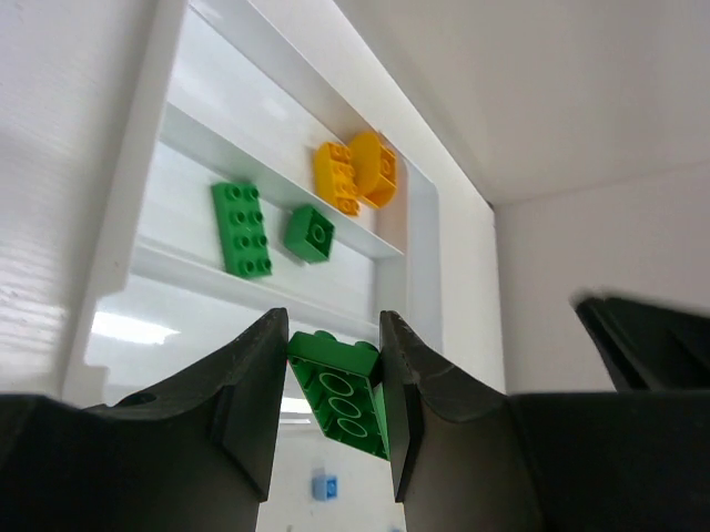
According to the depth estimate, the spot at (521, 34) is 0.51 meters from the camera.
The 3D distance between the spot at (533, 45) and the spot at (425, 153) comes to 0.18 meters.
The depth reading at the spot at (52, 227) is 0.20 meters.
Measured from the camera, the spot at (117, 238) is 0.20 meters away.
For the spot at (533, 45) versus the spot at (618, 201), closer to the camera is the spot at (533, 45).
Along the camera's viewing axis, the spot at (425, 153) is 0.61 meters out.
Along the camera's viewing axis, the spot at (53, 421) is 0.04 meters out.
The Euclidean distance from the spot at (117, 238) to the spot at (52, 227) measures 0.03 meters.
